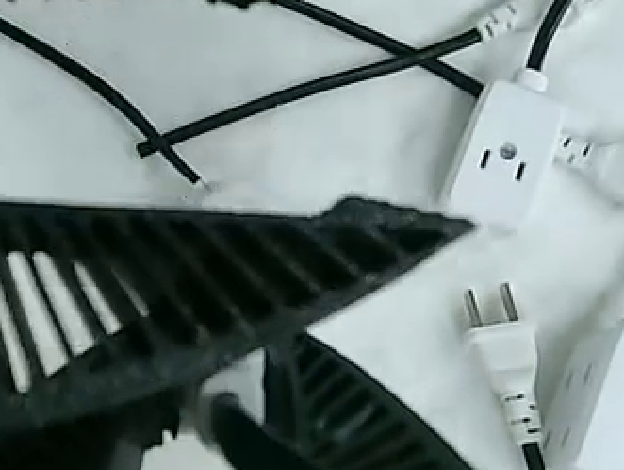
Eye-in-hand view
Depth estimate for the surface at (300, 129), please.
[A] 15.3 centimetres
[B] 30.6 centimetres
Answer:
[B] 30.6 centimetres
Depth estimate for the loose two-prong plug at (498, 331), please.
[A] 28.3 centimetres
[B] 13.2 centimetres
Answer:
[A] 28.3 centimetres
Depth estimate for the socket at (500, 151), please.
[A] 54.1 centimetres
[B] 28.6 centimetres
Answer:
[B] 28.6 centimetres
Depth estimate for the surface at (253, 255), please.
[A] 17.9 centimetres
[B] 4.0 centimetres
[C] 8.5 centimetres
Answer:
[C] 8.5 centimetres
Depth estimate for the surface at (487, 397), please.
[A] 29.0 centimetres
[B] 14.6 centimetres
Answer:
[A] 29.0 centimetres
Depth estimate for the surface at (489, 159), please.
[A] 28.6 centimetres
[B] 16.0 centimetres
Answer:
[A] 28.6 centimetres
